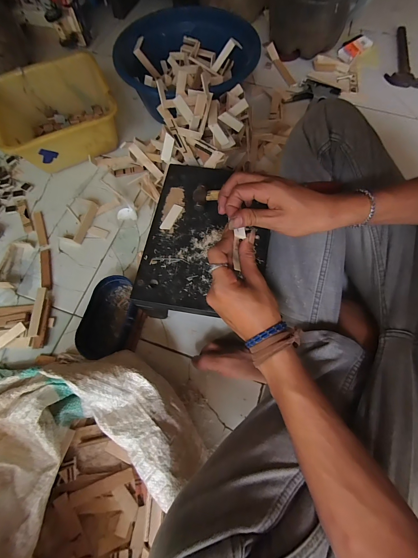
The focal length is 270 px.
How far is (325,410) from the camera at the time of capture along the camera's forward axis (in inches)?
10.40

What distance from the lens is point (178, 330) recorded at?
0.538 meters

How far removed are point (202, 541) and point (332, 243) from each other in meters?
0.383

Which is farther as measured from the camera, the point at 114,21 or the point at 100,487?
the point at 114,21

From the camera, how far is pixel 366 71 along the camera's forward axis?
0.759 metres

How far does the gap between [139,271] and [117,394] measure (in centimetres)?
18.3

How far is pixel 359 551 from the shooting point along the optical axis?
21.2 cm

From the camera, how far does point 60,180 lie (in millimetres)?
673

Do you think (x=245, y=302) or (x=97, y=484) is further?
(x=97, y=484)

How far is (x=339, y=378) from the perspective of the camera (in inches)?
14.19

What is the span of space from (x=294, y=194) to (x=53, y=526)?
58.9 centimetres

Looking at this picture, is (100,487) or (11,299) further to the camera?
(11,299)

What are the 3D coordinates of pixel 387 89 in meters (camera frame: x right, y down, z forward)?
(0.521, -0.557, 0.736)

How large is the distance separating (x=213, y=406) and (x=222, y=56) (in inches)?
34.10

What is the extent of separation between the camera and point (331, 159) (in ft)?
1.356

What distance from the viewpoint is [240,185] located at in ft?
1.072

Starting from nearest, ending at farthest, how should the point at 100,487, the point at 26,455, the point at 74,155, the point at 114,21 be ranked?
the point at 26,455 → the point at 100,487 → the point at 74,155 → the point at 114,21

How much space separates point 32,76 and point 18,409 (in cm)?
74.5

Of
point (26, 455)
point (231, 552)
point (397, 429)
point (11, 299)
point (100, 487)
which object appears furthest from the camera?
point (11, 299)

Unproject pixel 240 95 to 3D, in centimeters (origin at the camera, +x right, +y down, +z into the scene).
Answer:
(7.2, -41.1, 57.4)

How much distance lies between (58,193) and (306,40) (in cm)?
80.9

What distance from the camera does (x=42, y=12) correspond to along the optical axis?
0.750m

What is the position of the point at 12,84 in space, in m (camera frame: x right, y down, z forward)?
(-0.470, -0.467, 0.629)
